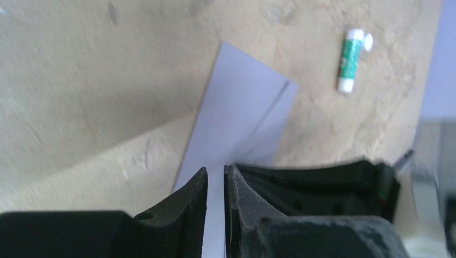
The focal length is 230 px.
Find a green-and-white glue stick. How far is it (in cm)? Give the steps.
Pixel: (356, 40)
Edge pixels: (342, 92), (362, 30)
Apparent size = sqrt((362 - 342)**2 + (92 - 30)**2) = 65 px
Physical size ~ 8.0 cm
Depth = focal length * physical size / apparent size = 230 * 8.0 / 65 = 28.3 cm
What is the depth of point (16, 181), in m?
0.137
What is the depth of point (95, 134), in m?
0.155
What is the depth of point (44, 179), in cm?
14.5
